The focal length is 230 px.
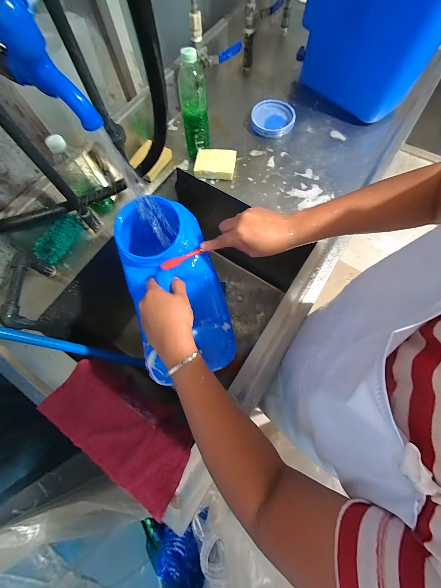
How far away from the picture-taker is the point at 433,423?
0.14 metres

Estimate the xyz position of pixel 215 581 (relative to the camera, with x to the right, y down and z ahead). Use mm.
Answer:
(-9, 584, 467)

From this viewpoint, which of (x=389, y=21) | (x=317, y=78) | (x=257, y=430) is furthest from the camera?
(x=317, y=78)

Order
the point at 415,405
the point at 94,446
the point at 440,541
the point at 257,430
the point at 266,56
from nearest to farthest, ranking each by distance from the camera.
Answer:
the point at 440,541 < the point at 415,405 < the point at 257,430 < the point at 94,446 < the point at 266,56

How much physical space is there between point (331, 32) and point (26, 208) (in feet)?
2.76

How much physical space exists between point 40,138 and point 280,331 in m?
0.72

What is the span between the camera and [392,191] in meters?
0.32

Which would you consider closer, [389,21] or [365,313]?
[365,313]

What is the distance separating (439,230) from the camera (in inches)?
8.75

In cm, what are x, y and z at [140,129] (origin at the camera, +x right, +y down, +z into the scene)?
(-21.4, -44.2, 61.5)

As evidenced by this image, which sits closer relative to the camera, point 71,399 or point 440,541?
point 440,541

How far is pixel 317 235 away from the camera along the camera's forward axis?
0.35m

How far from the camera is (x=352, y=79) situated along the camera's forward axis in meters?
0.63

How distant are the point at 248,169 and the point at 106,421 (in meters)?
0.67

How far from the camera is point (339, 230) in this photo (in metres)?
0.35

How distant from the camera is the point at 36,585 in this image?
358mm

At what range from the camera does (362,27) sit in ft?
1.79

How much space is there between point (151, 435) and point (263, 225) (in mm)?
419

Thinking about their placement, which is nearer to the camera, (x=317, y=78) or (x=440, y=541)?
(x=440, y=541)

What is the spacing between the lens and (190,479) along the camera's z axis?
408 millimetres

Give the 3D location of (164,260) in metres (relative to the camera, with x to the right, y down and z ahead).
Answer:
(-0.096, -0.057, 0.393)

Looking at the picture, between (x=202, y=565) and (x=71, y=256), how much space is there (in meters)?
0.74

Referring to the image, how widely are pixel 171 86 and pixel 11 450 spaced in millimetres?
985
